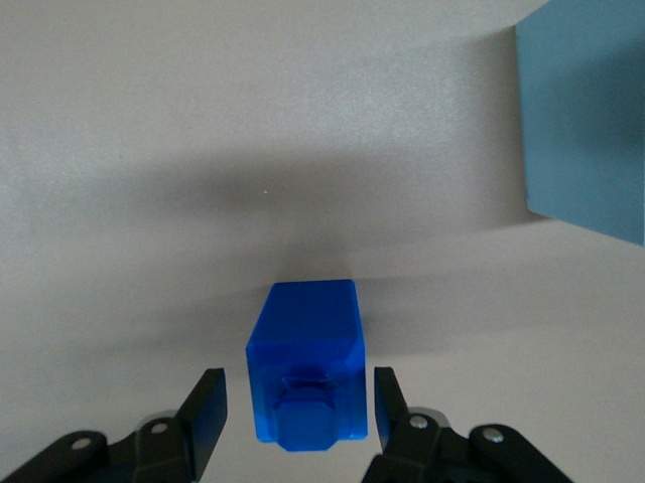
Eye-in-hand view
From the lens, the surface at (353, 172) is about 20.2 cm away.
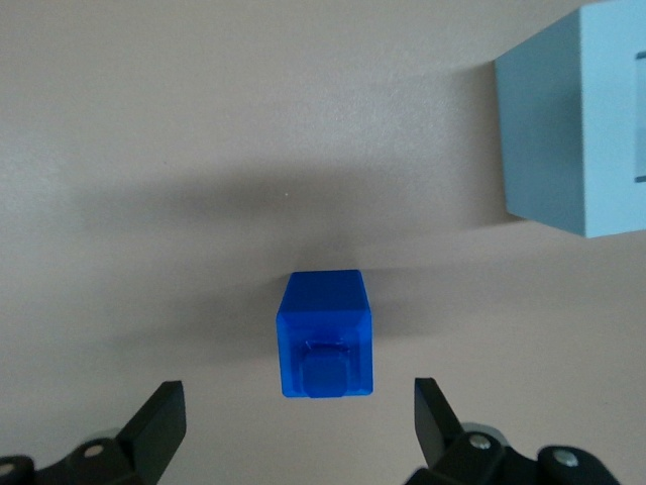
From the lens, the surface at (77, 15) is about 22.2 cm away.
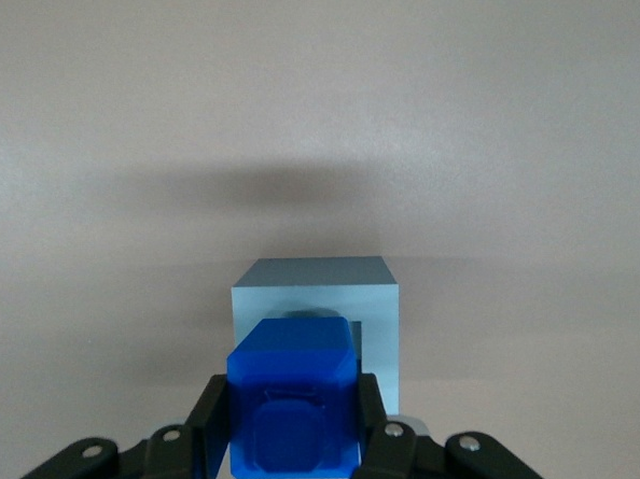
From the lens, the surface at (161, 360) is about 32.2 cm away.
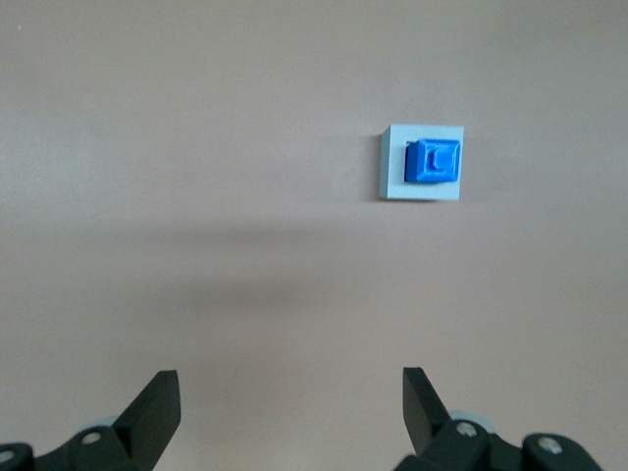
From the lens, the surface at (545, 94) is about 53.7 cm away.
